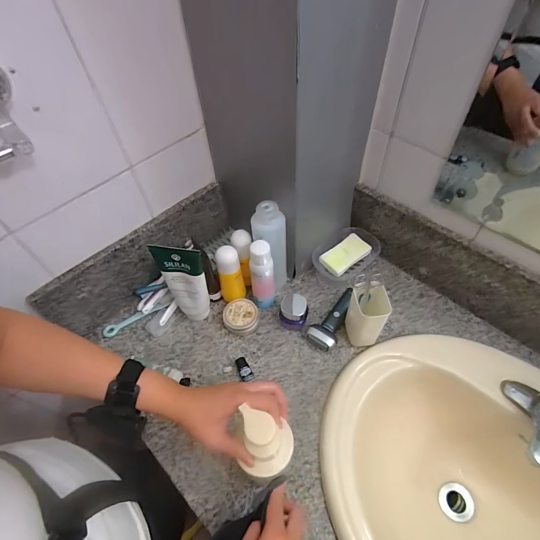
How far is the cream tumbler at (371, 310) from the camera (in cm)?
60.5
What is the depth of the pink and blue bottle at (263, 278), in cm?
64.1
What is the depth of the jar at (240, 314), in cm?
66.2
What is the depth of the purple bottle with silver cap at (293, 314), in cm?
64.6
